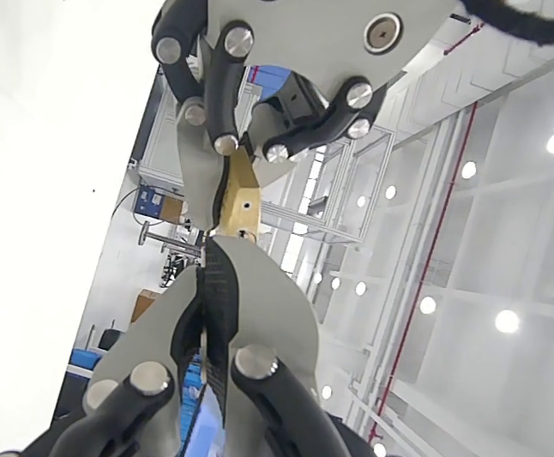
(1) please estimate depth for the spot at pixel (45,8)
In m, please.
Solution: 0.221 m
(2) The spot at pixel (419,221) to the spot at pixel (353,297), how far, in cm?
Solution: 172.1 cm
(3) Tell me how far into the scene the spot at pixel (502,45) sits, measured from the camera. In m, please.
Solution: 5.766 m
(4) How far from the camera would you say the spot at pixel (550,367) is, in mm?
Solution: 4631 mm
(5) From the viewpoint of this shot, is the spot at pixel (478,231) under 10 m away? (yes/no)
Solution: Yes
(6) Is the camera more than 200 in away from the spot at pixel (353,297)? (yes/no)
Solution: Yes
